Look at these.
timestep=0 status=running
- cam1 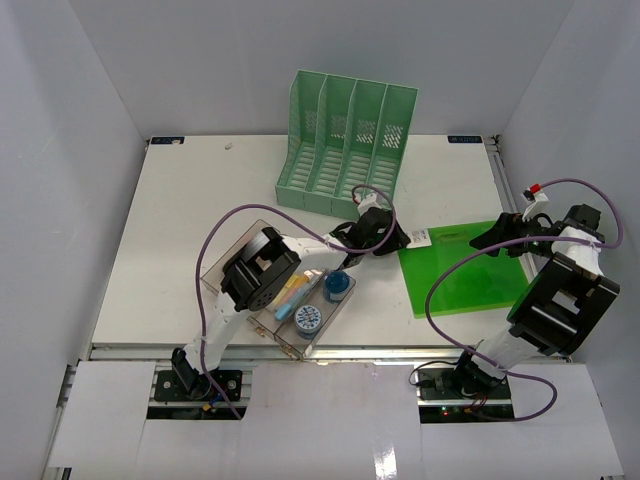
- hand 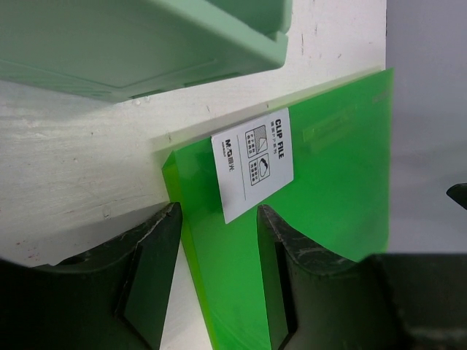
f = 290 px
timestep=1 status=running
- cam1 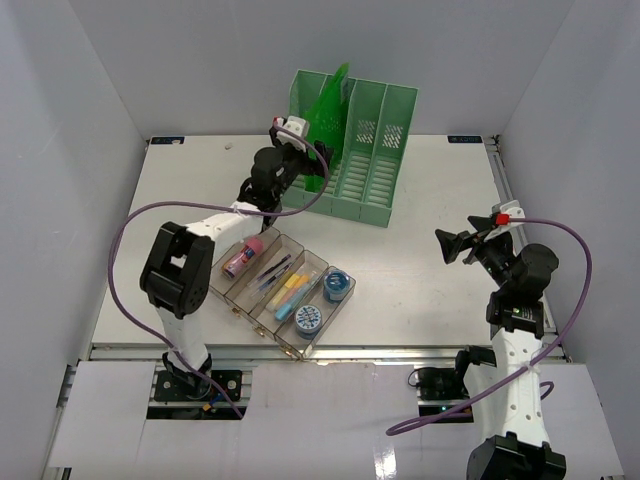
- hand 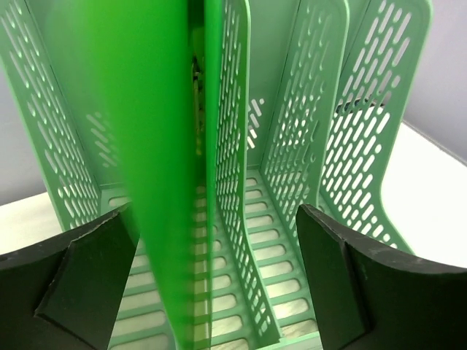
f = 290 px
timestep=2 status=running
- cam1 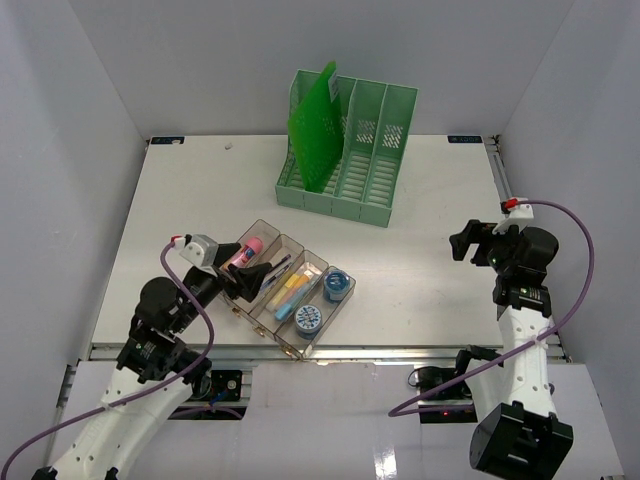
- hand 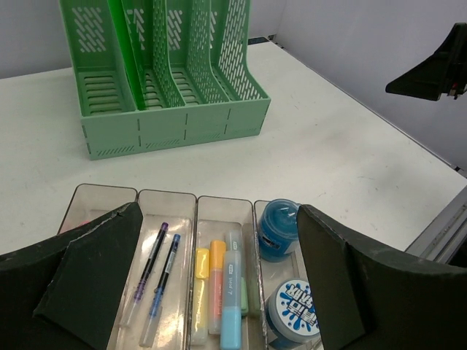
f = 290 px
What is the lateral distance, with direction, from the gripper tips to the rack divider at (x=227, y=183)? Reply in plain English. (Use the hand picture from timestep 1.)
I'd say 4 millimeters right.

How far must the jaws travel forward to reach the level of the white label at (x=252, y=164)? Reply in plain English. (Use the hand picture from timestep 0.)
About 34 millimeters.

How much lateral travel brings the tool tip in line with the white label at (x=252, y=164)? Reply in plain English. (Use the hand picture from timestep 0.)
My estimate is 20 millimeters right.

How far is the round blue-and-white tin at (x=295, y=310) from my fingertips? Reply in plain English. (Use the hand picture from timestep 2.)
Around 216 millimeters to the round blue-and-white tin at (x=295, y=310).

